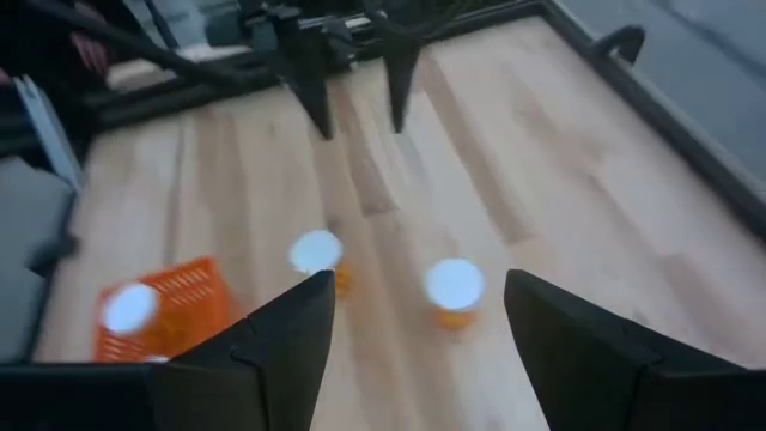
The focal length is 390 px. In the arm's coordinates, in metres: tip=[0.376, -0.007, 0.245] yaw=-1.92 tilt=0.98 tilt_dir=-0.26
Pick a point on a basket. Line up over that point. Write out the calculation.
Basket: at (195, 315)
Where the gripper would land: (434, 418)
Gap right in the picture ≈ -0.239 m
Gap up in the picture ≈ 0.099 m
Picture right, in the arm's axes = (cos(yaw), sin(yaw)) = (cos(-1.92), sin(-1.92)) = (-0.342, -0.940)
Picture up, in the arm's axes = (-sin(yaw), cos(yaw)) = (0.940, -0.342)
Move = gap right × picture right + gap up × picture up = -0.239 × (-0.342, -0.940) + 0.099 × (0.940, -0.342) = (0.175, 0.191) m
New position = tip + move = (0.376, -0.007) + (0.175, 0.191) = (0.551, 0.184) m
Length of the move = √(0.175² + 0.191²) = 0.259 m
Lined up to begin with (within 0.02 m)? 0.259 ≥ 0.02, so no
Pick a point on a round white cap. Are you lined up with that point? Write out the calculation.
Round white cap: at (317, 247)
Where the gripper would land: (434, 418)
Gap right in the picture ≈ -0.095 m
Gap up in the picture ≈ 0.132 m
Picture right, in the arm's axes = (cos(yaw), sin(yaw)) = (cos(-1.92), sin(-1.92)) = (-0.342, -0.940)
Picture up, in the arm's axes = (-sin(yaw), cos(yaw)) = (0.940, -0.342)
Move = gap right × picture right + gap up × picture up = -0.095 × (-0.342, -0.940) + 0.132 × (0.940, -0.342) = (0.157, 0.044) m
New position = tip + move = (0.376, -0.007) + (0.157, 0.044) = (0.533, 0.037) m
Length of the move = √(0.157² + 0.044²) = 0.163 m
Lined up (within 0.02 m)? 0.163 ≥ 0.02, so no
